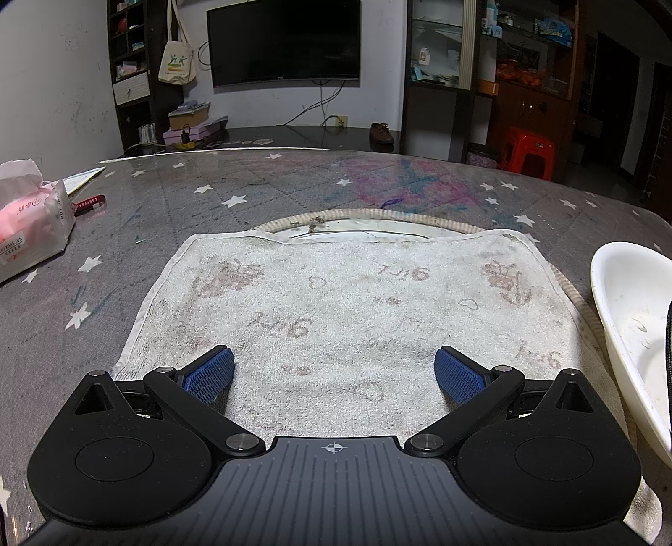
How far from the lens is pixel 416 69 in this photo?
1414mm

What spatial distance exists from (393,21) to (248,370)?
2190mm

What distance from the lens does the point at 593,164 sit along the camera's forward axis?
272.1 cm

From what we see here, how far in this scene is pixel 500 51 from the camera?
1.562m

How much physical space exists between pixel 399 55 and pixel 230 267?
2.082 meters

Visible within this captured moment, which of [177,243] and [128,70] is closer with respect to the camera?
[177,243]

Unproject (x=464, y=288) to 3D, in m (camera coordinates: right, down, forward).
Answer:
(0.088, 0.009, 0.199)

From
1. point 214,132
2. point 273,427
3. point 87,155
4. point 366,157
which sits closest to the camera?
point 273,427

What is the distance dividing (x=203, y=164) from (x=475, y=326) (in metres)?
0.391

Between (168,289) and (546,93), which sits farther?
(546,93)

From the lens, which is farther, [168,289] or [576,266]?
[576,266]

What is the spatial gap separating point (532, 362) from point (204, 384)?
6.67 inches

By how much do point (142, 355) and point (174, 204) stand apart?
19.6 cm

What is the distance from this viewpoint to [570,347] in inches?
6.10

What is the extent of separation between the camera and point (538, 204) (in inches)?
12.36

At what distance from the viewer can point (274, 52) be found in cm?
167.8

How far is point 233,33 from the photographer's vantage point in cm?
158.0

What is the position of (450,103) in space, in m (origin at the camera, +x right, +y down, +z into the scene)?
(0.749, -1.101, 1.708)

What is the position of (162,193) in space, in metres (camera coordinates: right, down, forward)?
(-0.200, -0.094, 0.318)

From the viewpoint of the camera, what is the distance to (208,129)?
189.6 cm

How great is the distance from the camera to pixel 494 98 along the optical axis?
1662 mm

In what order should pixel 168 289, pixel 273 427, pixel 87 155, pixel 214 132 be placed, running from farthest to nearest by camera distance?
pixel 214 132, pixel 87 155, pixel 168 289, pixel 273 427

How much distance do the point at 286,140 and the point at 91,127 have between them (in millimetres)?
1394
